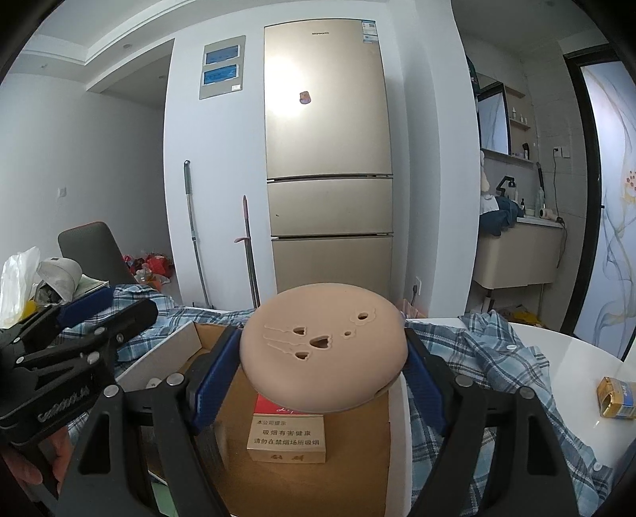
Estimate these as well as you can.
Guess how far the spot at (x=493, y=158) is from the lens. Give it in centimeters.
About 127.0 cm
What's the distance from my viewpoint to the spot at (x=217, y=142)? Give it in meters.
About 1.380 m
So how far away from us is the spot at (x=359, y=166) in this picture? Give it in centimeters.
About 92.6 cm
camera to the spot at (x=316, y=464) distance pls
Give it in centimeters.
About 13.8 cm
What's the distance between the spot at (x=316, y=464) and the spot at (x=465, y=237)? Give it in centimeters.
About 122.3 cm
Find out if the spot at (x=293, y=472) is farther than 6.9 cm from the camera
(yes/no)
Yes
